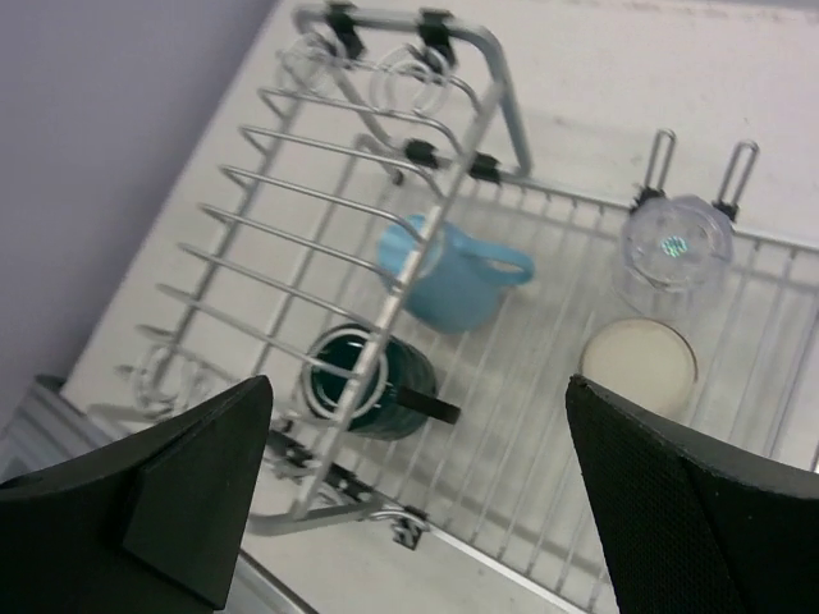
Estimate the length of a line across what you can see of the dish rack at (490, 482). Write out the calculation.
Physical size ≈ 31.9 cm
Edges: (359, 519), (481, 29)
Apparent size = √((481 − 359)² + (519 − 29)²) = 505 px
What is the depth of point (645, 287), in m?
0.320
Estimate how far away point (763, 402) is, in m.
0.389
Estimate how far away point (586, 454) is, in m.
0.128
